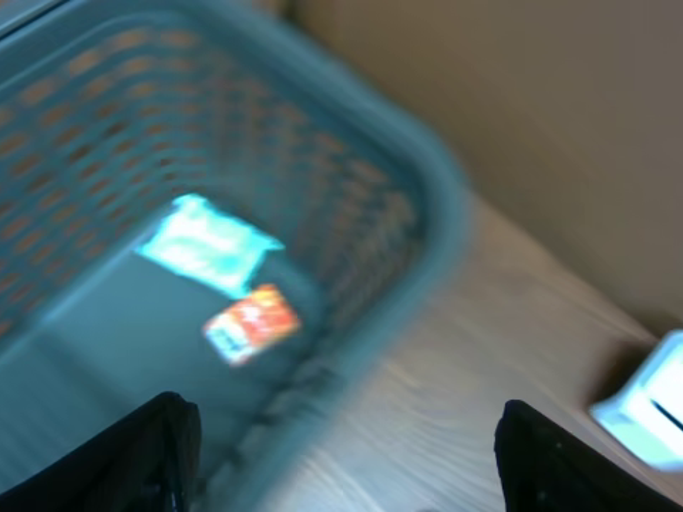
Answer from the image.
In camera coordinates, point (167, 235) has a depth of 488mm.
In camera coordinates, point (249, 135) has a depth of 389mm.
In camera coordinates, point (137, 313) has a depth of 467mm.
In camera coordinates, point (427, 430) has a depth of 492mm.
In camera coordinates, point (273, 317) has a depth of 463mm.
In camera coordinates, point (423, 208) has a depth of 278mm.
